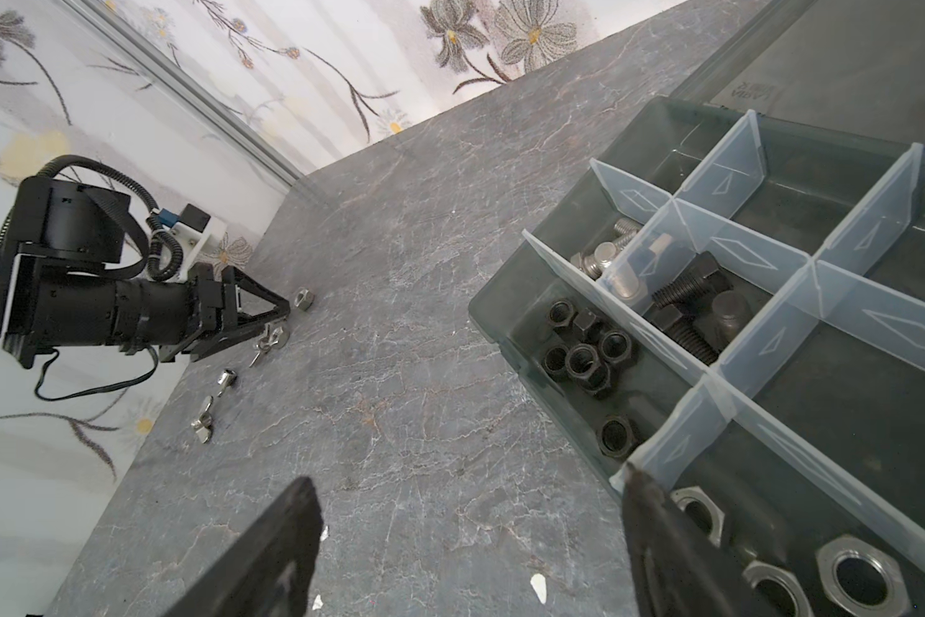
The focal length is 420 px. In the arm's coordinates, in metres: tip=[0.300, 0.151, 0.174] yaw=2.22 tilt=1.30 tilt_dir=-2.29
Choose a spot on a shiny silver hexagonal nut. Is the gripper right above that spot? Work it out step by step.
Shiny silver hexagonal nut: at (860, 574)
Where the gripper would land: (677, 595)
Offset right in the image ≈ 0.069 m
Offset up in the image ≈ -0.001 m
Image right, in the arm's axes = (cos(yaw), sin(yaw)) = (cos(2.22), sin(2.22)) = (-0.605, 0.797)
Image up, in the arm's axes = (-sin(yaw), cos(yaw)) = (-0.797, -0.605)
Move = offset right · image right + offset up · image up = 0.069 · (-0.605, 0.797) + (-0.001) · (-0.797, -0.605) = (-0.041, 0.056) m
New position = tip + move = (0.300, 0.151) + (-0.041, 0.056) = (0.259, 0.207) m
Length of the move = √((-0.041)² + 0.056²) = 0.069 m
Lined up (within 0.02 m)? 0.069 ≥ 0.02, so no
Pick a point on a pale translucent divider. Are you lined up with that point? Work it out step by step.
Pale translucent divider: at (877, 221)
Where the gripper would land: (677, 595)
Offset right in the image ≈ 0.137 m
Offset up in the image ≈ 0.112 m
Image right, in the arm's axes = (cos(yaw), sin(yaw)) = (cos(2.22), sin(2.22)) = (-0.605, 0.797)
Image up, in the arm's axes = (-sin(yaw), cos(yaw)) = (-0.797, -0.605)
Move = offset right · image right + offset up · image up = 0.137 · (-0.605, 0.797) + 0.112 · (-0.797, -0.605) = (-0.172, 0.041) m
New position = tip + move = (0.300, 0.151) + (-0.172, 0.041) = (0.128, 0.192) m
Length of the move = √((-0.172)² + 0.041²) = 0.177 m
Lined up (within 0.02 m)? 0.177 ≥ 0.02, so no
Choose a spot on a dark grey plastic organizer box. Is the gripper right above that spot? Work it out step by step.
Dark grey plastic organizer box: at (865, 418)
Where the gripper would land: (677, 595)
Offset right in the image ≈ 0.097 m
Offset up in the image ≈ 0.049 m
Image right, in the arm's axes = (cos(yaw), sin(yaw)) = (cos(2.22), sin(2.22)) = (-0.605, 0.797)
Image up, in the arm's axes = (-sin(yaw), cos(yaw)) = (-0.797, -0.605)
Move = offset right · image right + offset up · image up = 0.097 · (-0.605, 0.797) + 0.049 · (-0.797, -0.605) = (-0.098, 0.048) m
New position = tip + move = (0.300, 0.151) + (-0.098, 0.048) = (0.202, 0.199) m
Length of the move = √((-0.098)² + 0.048²) = 0.109 m
Lined up (within 0.02 m)? 0.109 ≥ 0.02, so no
